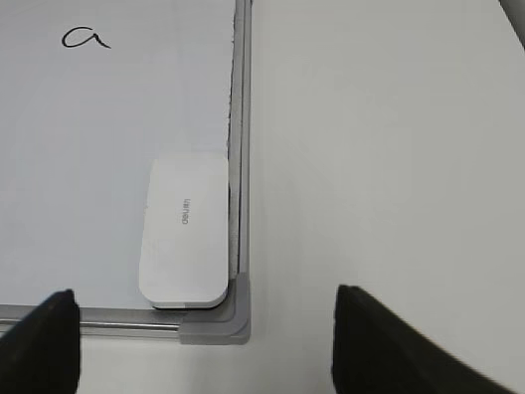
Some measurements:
Planning a pinch grasp on the white eraser: how wide is it? Report lengths in centimetres. Reply in plain English.
Answer: The physical width of the white eraser comes out to 6.1 centimetres.
Compute the depth of the white eraser in camera coordinates. Report lengths in centimetres. Reply in plain English.
Answer: The range from the camera to the white eraser is 33.0 centimetres.
